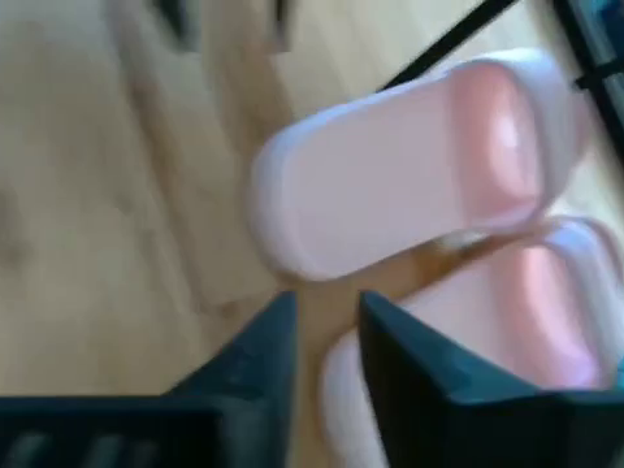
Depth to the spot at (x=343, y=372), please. Approx. 21.5 cm.
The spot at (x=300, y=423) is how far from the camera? Approx. 19.8 cm.
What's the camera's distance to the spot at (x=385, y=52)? Approx. 29.3 cm.
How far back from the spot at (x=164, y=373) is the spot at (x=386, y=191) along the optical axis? Approx. 5.0 cm.
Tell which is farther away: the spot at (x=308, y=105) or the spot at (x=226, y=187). The spot at (x=308, y=105).
